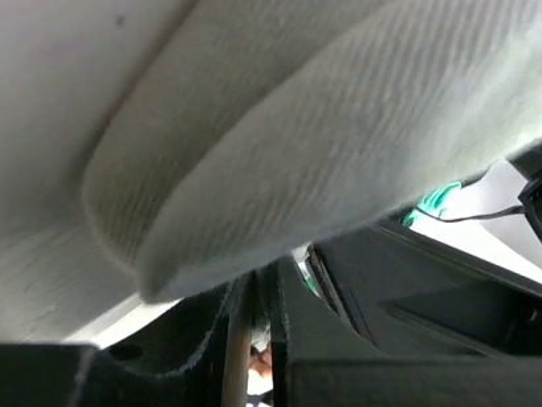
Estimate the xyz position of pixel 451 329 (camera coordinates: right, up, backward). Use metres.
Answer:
(0.053, -0.037, -0.151)

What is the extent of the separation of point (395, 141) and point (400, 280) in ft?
0.309

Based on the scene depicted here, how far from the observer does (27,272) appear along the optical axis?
7.1cm

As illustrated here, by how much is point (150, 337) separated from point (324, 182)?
0.039m

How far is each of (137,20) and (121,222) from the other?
0.099ft

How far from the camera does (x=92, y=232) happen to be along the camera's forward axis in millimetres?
77

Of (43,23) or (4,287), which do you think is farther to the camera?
(4,287)

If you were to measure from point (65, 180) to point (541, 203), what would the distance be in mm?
376

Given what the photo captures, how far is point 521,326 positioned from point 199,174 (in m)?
0.130

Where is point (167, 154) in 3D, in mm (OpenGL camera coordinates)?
(-13, 6, -64)

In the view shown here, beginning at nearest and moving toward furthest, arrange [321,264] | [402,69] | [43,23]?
1. [43,23]
2. [402,69]
3. [321,264]

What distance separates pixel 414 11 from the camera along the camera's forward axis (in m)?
0.060

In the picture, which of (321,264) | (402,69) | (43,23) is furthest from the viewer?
(321,264)

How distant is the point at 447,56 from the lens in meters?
0.060

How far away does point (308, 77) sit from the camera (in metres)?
0.062

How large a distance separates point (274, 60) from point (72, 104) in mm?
23

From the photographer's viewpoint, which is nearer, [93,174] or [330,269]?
[93,174]

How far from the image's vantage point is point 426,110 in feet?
0.205

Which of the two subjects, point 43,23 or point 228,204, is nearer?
point 43,23

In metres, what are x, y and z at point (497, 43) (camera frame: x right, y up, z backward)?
(0.027, 0.019, -0.060)

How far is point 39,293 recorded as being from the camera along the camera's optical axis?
8.2 cm

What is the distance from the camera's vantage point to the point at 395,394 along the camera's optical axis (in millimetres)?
32

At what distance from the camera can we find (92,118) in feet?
0.180
